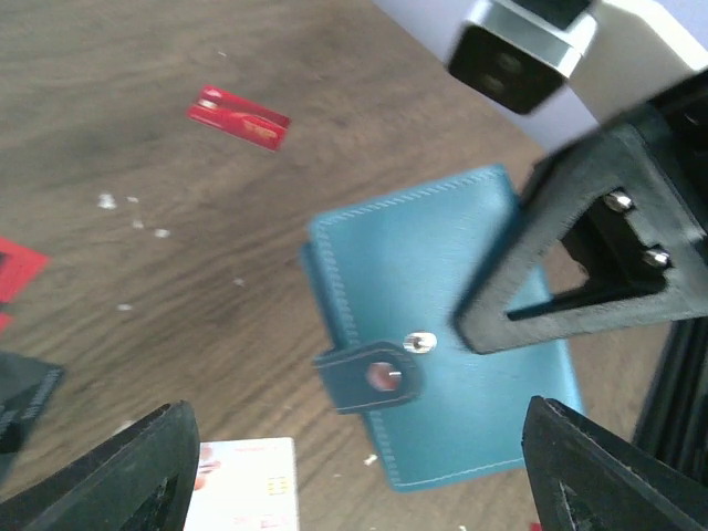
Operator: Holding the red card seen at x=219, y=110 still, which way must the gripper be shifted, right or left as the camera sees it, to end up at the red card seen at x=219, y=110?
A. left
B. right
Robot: A
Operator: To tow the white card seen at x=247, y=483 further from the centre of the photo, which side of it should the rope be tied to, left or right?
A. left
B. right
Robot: A
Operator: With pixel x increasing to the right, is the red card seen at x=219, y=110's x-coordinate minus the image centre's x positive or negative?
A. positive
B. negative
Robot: B
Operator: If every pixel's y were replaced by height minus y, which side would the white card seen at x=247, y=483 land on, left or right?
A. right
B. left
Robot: B
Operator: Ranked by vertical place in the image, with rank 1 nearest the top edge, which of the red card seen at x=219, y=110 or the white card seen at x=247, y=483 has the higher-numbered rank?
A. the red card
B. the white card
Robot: B
